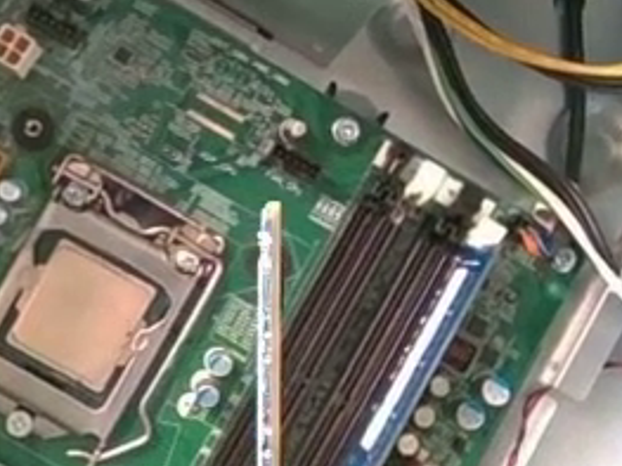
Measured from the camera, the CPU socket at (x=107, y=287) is 25.7 cm away.
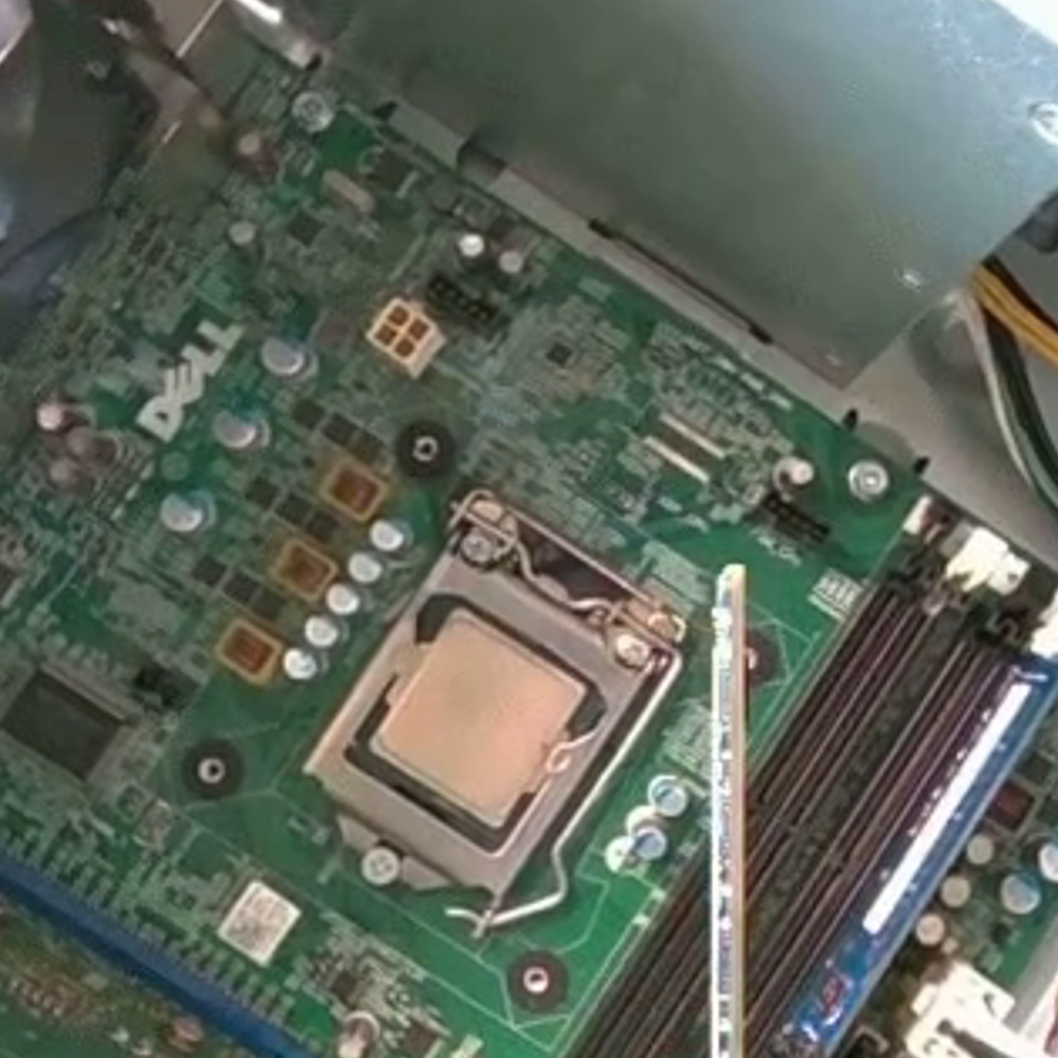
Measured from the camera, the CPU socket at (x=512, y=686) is 25.7 cm away.
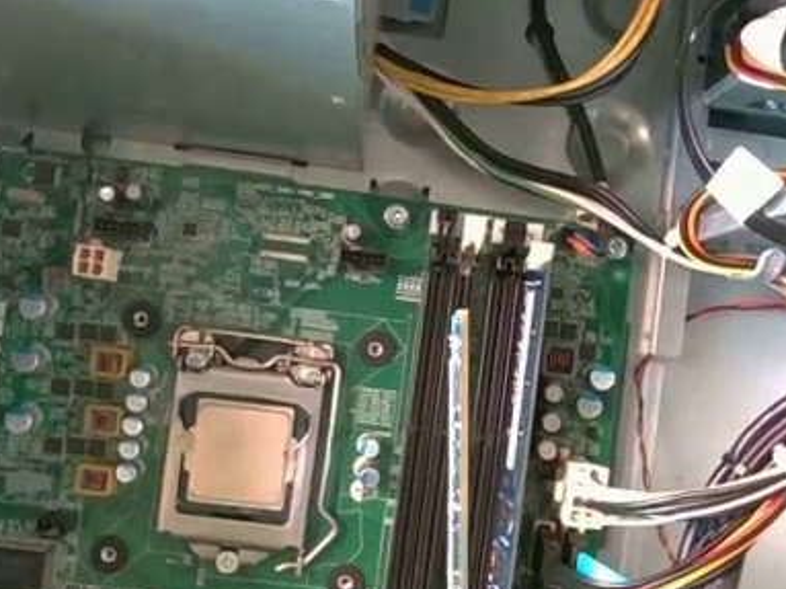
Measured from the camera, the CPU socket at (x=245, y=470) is 25.4 cm away.
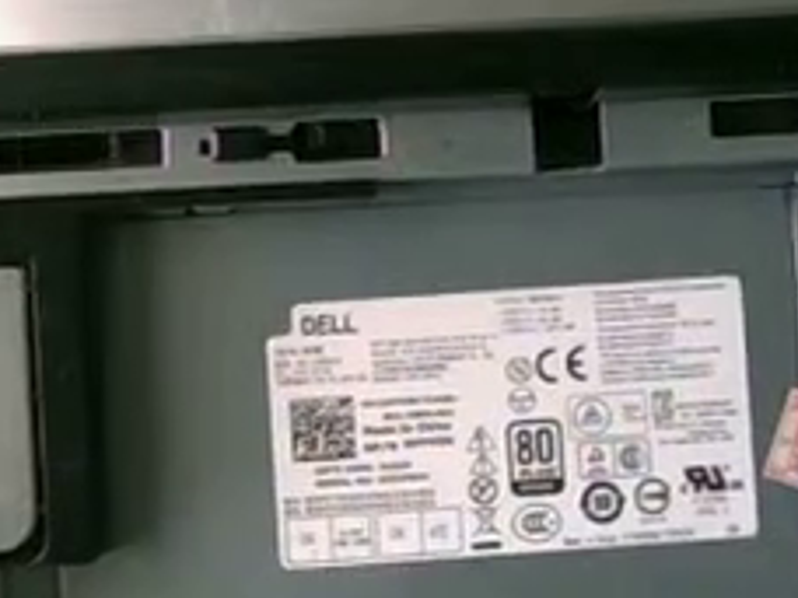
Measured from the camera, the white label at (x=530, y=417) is 22.4 cm away.
